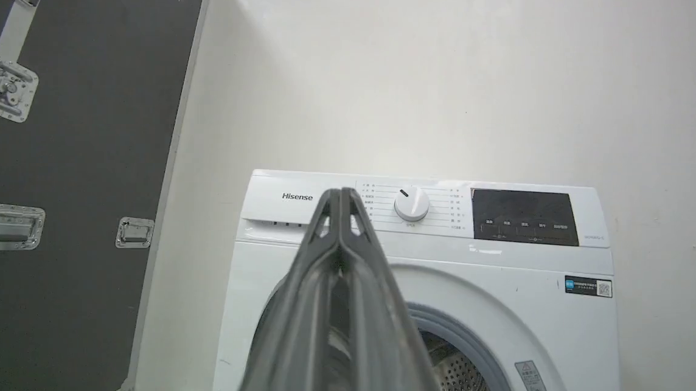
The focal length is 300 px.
Input: How much extra distance from the camera does the spot at pixel <196, 121> have compared with the spot at pixel <513, 194>?
Output: 0.703 m
Input: Camera distance of the spot at pixel <558, 134>?
Output: 0.975 m
Input: the depth at the spot at pixel <625, 134>?
Output: 0.921 m
Input: The spot at pixel <558, 134> is how far from the spot at pixel <513, 194>?
Output: 0.689 m
Input: How far is it from the spot at pixel <84, 365> over to the spot at pixel <399, 122>?
Output: 1.272 m
Input: Measure the spot at pixel <625, 134> to the spot at pixel <578, 83>, straight line.
Output: 0.230 m
